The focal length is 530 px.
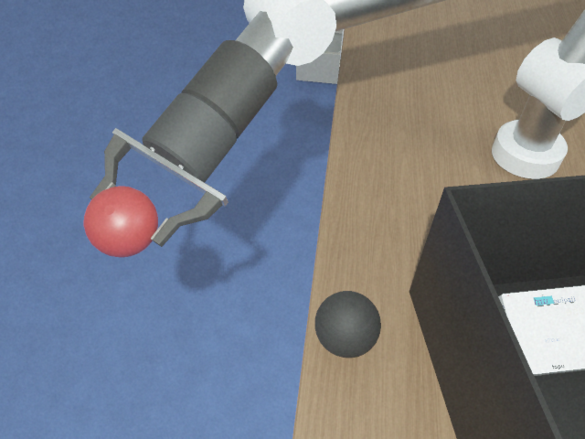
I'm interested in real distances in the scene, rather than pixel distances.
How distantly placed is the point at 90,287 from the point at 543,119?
3.686 feet

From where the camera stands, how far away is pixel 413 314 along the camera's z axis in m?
0.58

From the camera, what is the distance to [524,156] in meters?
0.70

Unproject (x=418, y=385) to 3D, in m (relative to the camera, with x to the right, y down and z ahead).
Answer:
(0.125, 0.166, 0.529)

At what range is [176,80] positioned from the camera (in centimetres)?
195.2

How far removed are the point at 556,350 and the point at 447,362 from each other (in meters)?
0.09

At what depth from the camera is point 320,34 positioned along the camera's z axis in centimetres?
53.3

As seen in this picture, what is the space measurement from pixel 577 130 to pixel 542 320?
17.35 inches

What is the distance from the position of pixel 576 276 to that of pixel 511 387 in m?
0.29

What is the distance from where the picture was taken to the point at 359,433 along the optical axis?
497 mm

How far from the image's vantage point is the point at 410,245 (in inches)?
25.36

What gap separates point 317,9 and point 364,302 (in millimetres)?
288

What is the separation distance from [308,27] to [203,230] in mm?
1024

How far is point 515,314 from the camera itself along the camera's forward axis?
46.9 cm

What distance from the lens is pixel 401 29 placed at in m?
0.97

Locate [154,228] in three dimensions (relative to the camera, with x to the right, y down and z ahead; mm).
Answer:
(-123, 8, 464)

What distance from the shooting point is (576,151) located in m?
0.76

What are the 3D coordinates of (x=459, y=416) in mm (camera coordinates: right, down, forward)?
(152, 180, 485)
